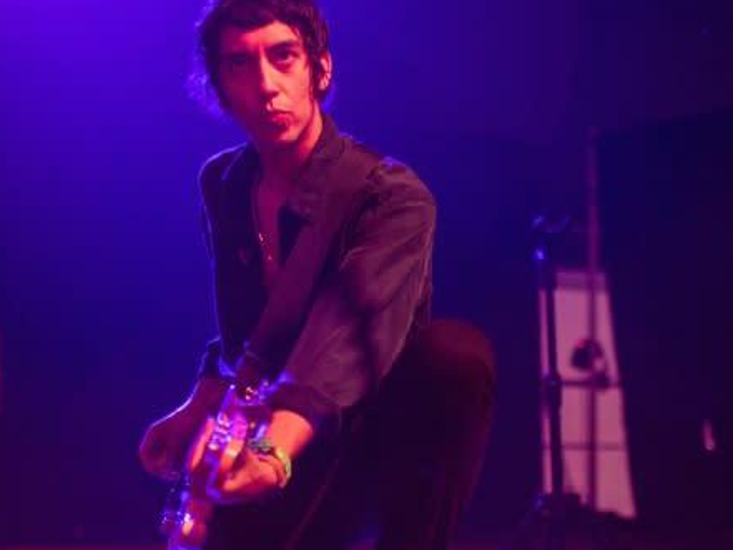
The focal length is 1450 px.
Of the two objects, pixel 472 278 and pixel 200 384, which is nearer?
pixel 200 384

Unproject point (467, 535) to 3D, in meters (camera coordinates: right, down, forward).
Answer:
(0.59, 1.51, 8.38)

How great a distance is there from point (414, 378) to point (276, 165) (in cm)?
43

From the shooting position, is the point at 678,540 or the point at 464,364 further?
the point at 678,540

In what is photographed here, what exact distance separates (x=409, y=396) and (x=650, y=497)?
6975mm

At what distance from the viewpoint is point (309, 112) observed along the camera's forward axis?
2.31 meters

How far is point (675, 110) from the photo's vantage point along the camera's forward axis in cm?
858

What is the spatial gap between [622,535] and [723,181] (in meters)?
2.13

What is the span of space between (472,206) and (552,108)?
0.98 metres

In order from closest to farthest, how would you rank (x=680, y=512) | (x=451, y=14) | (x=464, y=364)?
(x=464, y=364) → (x=451, y=14) → (x=680, y=512)

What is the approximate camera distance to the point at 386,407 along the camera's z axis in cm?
224

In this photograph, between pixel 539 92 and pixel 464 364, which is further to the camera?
pixel 539 92

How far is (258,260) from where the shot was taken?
233 cm

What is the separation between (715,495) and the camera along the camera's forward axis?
8505 mm

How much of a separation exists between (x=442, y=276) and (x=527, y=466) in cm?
135

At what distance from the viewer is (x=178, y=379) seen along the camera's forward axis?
29.9 feet

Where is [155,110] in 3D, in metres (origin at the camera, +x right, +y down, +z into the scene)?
(-1.30, -1.01, 8.86)

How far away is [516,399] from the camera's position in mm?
9424

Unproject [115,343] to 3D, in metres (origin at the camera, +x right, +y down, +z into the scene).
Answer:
(-1.59, 0.43, 9.08)

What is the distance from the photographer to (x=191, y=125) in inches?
353

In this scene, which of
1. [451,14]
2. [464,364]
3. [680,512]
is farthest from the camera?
[680,512]

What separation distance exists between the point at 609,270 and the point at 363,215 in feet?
23.3

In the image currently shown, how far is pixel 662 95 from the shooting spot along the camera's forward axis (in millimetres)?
8269
